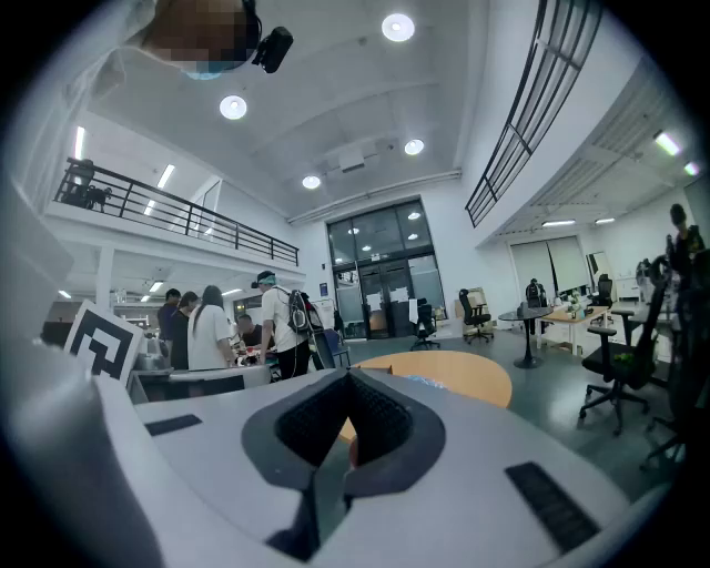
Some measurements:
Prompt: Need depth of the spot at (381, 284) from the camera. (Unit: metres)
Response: 5.16m

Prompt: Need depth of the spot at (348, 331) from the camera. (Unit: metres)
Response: 5.36m

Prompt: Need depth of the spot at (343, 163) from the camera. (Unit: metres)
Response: 3.73m

